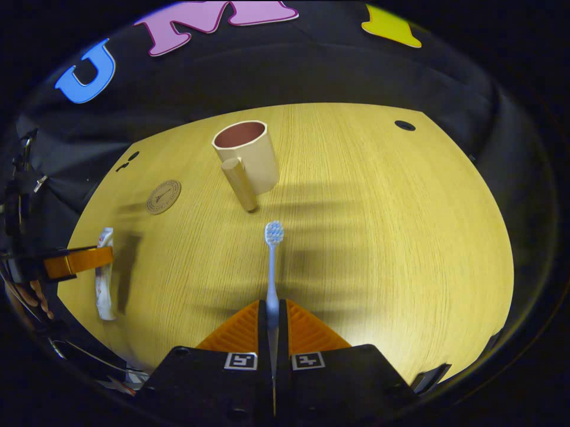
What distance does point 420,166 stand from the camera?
0.962ft

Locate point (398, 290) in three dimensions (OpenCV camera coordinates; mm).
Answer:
(140, 104, 186)

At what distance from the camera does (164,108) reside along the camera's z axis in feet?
1.482

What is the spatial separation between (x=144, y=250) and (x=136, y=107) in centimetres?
56.6

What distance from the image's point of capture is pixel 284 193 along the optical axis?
0.294 metres

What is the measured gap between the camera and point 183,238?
0.269 m

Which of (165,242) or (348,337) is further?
(165,242)

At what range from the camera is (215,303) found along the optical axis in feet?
0.670

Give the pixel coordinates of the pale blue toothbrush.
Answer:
(272, 261)

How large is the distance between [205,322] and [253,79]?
0.599 m

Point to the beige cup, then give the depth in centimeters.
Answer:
(249, 153), 22.4 centimeters

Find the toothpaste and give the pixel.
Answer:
[103,282]

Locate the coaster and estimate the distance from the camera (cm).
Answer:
[162, 197], 33.6 cm

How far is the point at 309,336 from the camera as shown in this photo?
0.263 feet

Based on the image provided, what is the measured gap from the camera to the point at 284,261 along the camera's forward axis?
23.0 centimetres

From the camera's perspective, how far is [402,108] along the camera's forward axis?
42.9cm

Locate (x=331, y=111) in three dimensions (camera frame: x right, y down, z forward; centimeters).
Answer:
(12.9, -31.1, 43.8)

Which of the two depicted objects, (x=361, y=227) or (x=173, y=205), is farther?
(x=173, y=205)

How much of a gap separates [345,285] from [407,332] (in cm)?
11.4

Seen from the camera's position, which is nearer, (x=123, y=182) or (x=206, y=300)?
(x=206, y=300)

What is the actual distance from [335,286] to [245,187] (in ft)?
0.555
